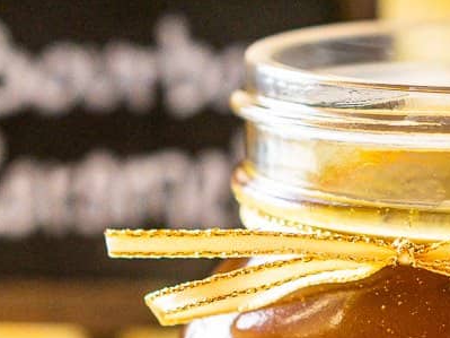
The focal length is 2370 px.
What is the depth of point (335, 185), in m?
0.39
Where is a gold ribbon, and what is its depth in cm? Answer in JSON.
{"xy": [373, 253], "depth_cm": 37.8}
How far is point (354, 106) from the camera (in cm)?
38.1
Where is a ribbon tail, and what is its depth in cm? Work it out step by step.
Location: (249, 287)
Edges: (149, 309), (381, 263)
Size in pixels = sqrt((381 - 149)**2 + (309 - 263)**2) = 237 px
Physical size ~ 3.9 cm
Distance from the camera = focal length * physical size / size in pixels = 2370 * 3.9 / 237 = 39.0 cm
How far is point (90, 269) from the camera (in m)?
0.53
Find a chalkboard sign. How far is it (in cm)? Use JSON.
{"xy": [42, 112], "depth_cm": 52.6}
